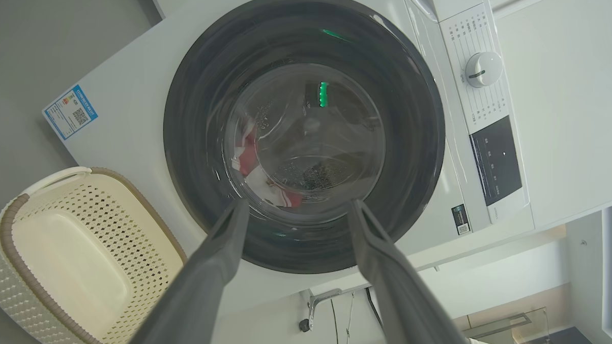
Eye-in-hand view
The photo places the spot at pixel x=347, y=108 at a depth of 18 inches.
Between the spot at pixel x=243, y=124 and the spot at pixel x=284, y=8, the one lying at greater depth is the spot at pixel x=243, y=124.
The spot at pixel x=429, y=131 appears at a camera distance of 15 inches.
